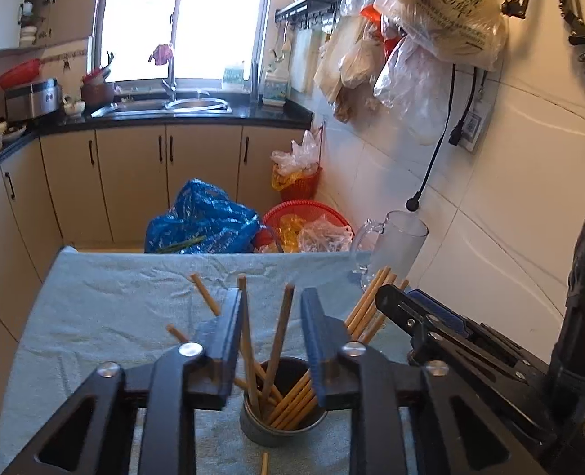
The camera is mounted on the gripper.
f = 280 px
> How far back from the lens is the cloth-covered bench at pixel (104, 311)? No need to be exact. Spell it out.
Thirty-five centimetres.
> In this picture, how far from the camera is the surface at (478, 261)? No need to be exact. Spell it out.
Forty-nine centimetres.
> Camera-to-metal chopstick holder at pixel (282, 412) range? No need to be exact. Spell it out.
Twenty-three centimetres.
